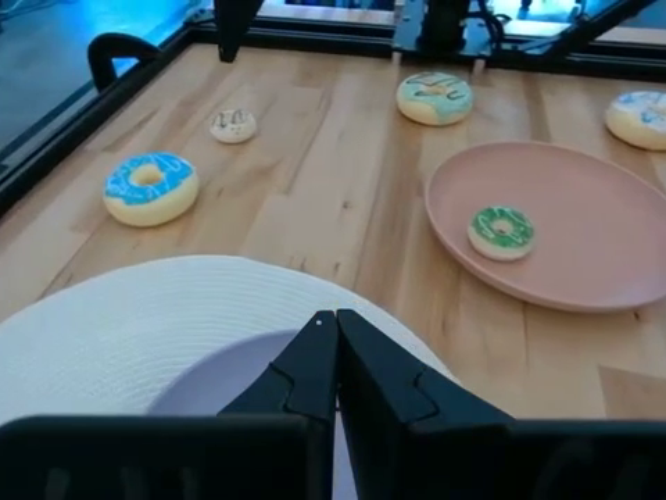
1. How far apart are point (x=52, y=174) and point (x=572, y=117) in real space, point to point?
(A) 10.9 cm
(B) 56.3 cm
(C) 32.6 cm
(D) 18.8 cm
B
2. From where this photo was taken, how far away is point (x=508, y=193)?
(A) 40.9 cm
(B) 57.8 cm
A
3. What's the distance from my viewpoint to point (x=557, y=209)?
(A) 111.9 cm
(B) 67.0 cm
(C) 40.1 cm
(D) 24.0 cm
C
4. i need the depth for point (x=598, y=259)
(A) 12.8 cm
(B) 7.7 cm
(C) 21.5 cm
(D) 35.9 cm
D
5. Along the viewing direction, how far away is point (x=317, y=382)?
(A) 3.7 cm
(B) 6.9 cm
B
6. Point (x=317, y=382) to point (x=598, y=259), how far?
(A) 4.3 cm
(B) 17.5 cm
(C) 35.6 cm
(D) 8.6 cm
C
